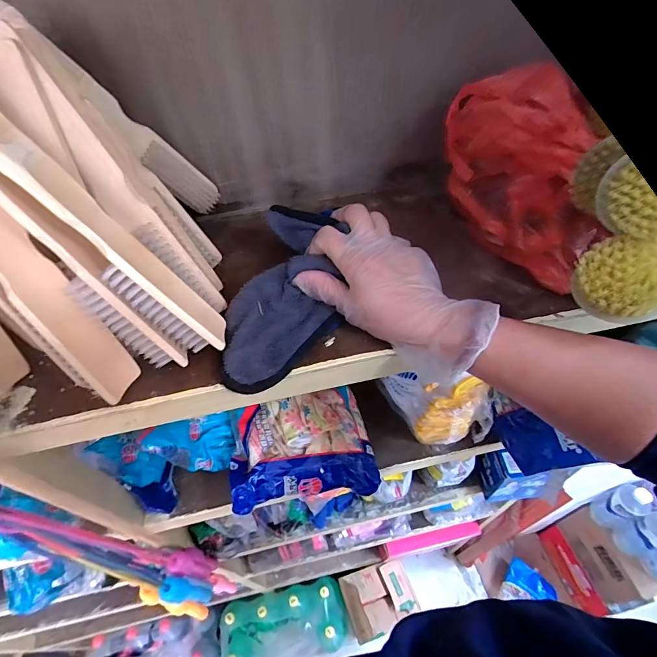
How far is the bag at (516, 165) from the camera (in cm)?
34.5
